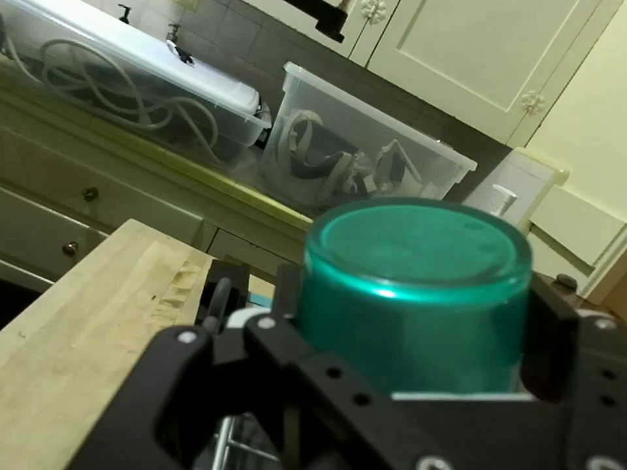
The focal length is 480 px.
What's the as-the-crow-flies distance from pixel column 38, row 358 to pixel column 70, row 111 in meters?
0.719 m
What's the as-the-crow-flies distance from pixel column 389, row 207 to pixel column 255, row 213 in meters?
0.884 m
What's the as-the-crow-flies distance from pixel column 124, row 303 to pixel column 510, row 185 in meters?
0.978 m
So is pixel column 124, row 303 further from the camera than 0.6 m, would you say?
No
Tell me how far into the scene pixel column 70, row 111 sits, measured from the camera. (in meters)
0.945 m
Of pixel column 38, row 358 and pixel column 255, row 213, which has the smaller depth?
Pixel column 38, row 358
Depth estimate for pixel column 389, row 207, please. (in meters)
0.166 m
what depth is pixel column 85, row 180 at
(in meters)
1.003 m
